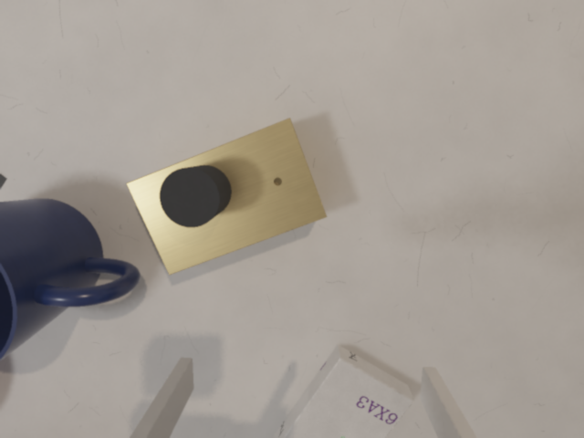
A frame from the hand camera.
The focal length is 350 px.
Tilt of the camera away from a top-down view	11 deg
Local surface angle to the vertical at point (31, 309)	2 deg
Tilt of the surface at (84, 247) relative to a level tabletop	86 deg
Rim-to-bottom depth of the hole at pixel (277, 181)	6 millimeters
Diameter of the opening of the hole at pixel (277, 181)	5 millimeters
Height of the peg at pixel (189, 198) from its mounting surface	30 millimeters
